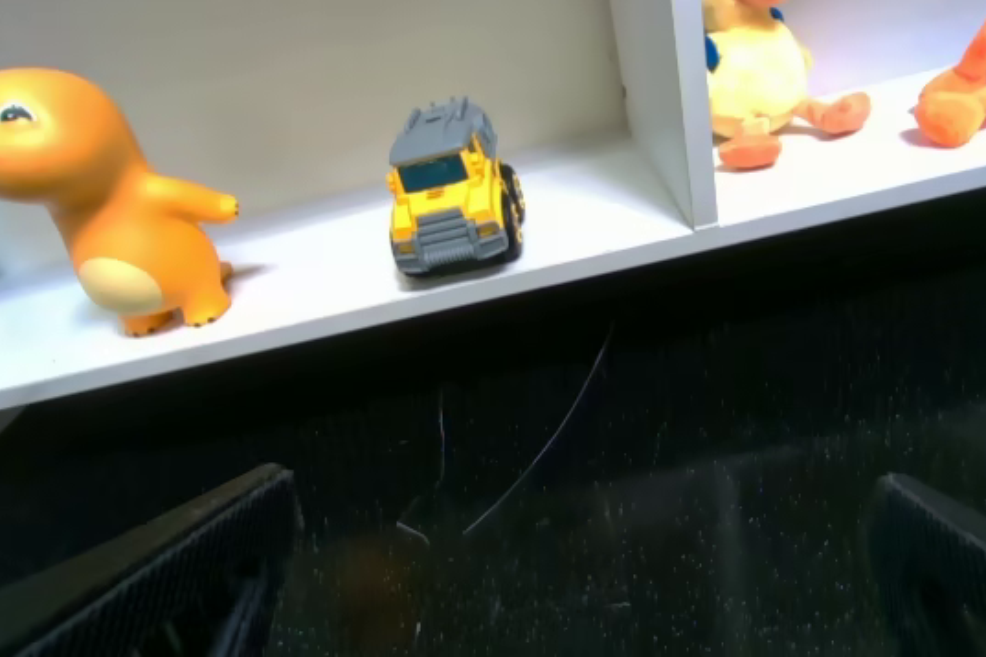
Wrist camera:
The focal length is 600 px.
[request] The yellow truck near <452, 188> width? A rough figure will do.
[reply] 7 centimeters
